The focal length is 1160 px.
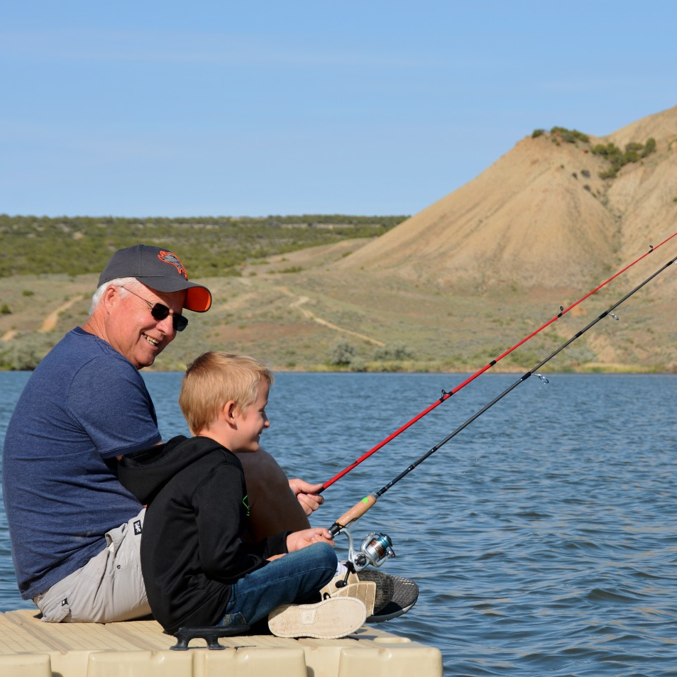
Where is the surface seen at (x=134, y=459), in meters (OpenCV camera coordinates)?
(-0.74, 0.44, 4.18)

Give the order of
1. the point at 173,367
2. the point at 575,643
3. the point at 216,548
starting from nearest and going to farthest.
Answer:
the point at 216,548, the point at 575,643, the point at 173,367

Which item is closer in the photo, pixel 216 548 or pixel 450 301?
pixel 216 548

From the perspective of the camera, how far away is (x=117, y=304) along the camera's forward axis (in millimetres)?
4391

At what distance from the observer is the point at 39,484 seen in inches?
163

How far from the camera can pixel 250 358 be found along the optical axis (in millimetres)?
4264

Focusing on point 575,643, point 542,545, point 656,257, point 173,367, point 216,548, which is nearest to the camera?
point 216,548

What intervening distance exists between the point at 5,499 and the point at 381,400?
1192 inches

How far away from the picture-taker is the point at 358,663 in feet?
12.8

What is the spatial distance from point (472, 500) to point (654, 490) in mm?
2624

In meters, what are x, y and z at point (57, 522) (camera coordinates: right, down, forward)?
(-1.02, 0.67, 4.19)

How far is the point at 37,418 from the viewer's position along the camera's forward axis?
4111 millimetres

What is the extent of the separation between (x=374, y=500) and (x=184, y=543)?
5.58ft

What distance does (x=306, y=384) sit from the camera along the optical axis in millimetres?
44868

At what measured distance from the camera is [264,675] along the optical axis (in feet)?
12.5

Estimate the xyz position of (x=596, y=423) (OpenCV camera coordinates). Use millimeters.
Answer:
(5810, 1910, 26032)

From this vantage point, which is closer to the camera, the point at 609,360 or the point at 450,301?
the point at 609,360

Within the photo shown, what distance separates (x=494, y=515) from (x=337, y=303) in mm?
60439

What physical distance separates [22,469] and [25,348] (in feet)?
177

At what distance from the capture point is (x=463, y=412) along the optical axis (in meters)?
29.6

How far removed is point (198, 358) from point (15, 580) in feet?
15.5

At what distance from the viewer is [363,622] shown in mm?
4082
